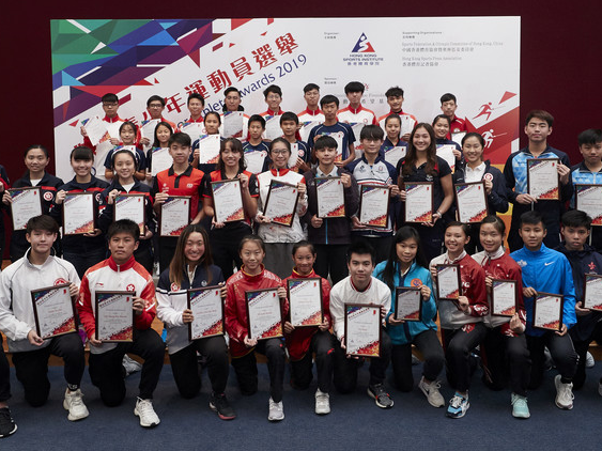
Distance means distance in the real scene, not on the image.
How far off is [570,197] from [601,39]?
4013 millimetres

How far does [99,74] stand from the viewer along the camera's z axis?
720 centimetres

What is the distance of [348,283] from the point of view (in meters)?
3.87

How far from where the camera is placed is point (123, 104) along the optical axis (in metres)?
7.21

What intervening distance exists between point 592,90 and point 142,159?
545 cm

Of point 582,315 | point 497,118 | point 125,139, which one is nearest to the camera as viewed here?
point 582,315

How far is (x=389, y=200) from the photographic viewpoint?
4607 mm

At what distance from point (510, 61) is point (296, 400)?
17.2 ft

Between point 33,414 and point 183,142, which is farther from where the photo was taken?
point 183,142

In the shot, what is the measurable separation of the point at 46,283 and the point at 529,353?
288cm

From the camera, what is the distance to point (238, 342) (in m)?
3.81

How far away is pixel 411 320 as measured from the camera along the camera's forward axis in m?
3.74

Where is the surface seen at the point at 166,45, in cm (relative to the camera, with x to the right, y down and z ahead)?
(-159, -212, 728)

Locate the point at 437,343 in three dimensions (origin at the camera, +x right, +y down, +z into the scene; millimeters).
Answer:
(829, 718, 3824)

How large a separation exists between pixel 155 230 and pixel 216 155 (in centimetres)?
94

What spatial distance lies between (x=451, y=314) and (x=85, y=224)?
2.52m

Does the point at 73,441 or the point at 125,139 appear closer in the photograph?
the point at 73,441

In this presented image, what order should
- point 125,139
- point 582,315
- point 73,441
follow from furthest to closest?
point 125,139, point 582,315, point 73,441

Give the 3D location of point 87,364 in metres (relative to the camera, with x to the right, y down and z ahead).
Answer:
(-1.52, 0.99, 4.39)

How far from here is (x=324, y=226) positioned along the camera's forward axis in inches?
179

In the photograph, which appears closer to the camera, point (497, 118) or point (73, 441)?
point (73, 441)

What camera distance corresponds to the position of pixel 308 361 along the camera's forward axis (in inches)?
154

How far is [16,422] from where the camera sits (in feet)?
11.3
